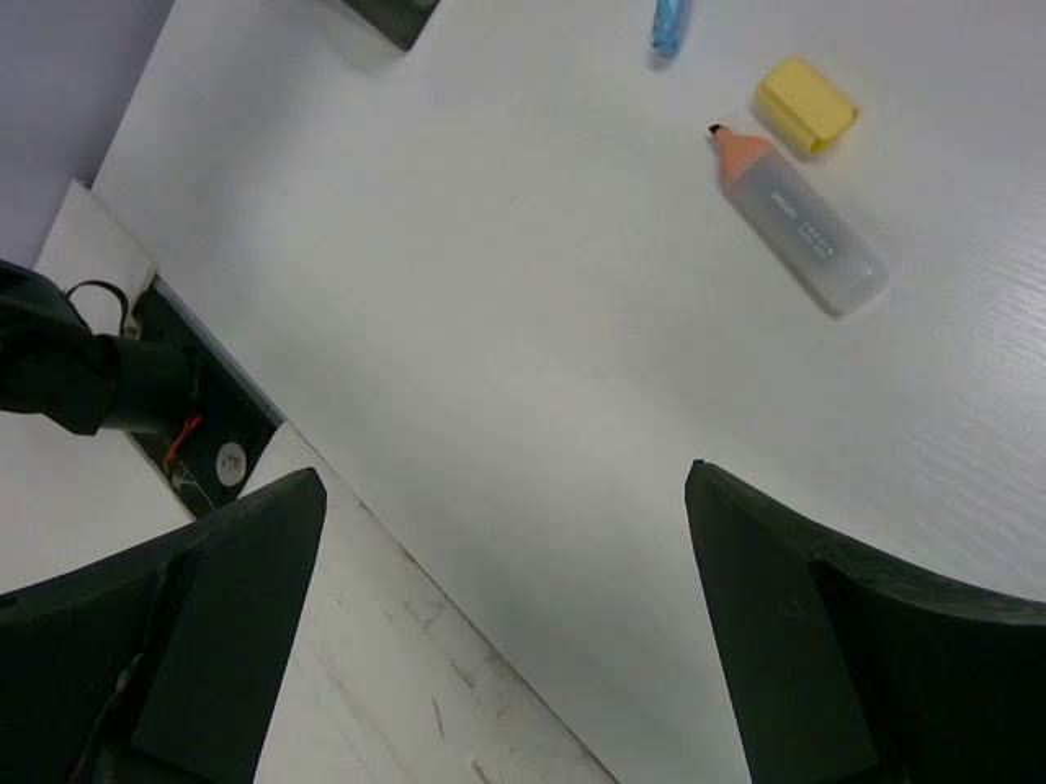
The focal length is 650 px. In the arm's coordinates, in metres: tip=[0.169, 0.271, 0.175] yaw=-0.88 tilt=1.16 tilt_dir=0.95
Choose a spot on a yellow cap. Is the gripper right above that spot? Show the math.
Yellow cap: at (804, 102)
Going straight down, the gripper lands at: (693, 503)
Gap right in the picture ≈ 0.063 m
Gap up in the picture ≈ 0.157 m
Picture right, in the arm's axes = (cos(yaw), sin(yaw)) = (cos(-0.88), sin(-0.88)) = (0.637, -0.771)
Picture up, in the arm's axes = (-sin(yaw), cos(yaw)) = (0.771, 0.637)
Move = gap right * picture right + gap up * picture up = 0.063 * (0.637, -0.771) + 0.157 * (0.771, 0.637) = (0.161, 0.051) m
Goal = tip + move = (0.169, 0.271) + (0.161, 0.051) = (0.330, 0.322) m
Length of the move = sqrt(0.161^2 + 0.051^2) = 0.169 m
Lined up (within 0.02 m)? 0.169 >= 0.02, so no
